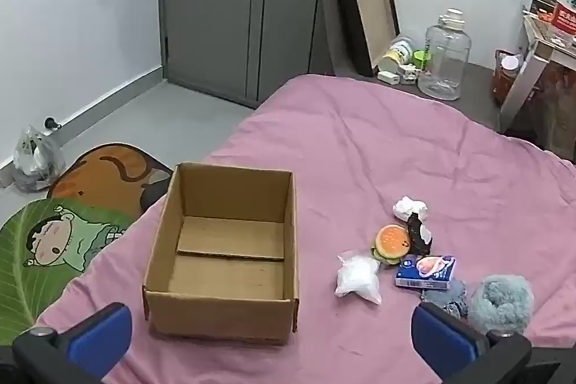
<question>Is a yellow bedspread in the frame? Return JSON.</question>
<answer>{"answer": false}</answer>
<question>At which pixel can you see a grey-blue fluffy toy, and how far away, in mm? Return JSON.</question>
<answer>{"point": [505, 302], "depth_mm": 422}</answer>
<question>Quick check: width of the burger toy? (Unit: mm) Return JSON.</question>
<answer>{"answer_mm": 48}</answer>
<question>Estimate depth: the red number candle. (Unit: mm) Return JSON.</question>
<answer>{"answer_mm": null}</answer>
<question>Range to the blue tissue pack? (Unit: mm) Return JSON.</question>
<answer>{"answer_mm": 503}</answer>
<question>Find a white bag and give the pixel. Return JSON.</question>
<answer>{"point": [357, 276]}</answer>
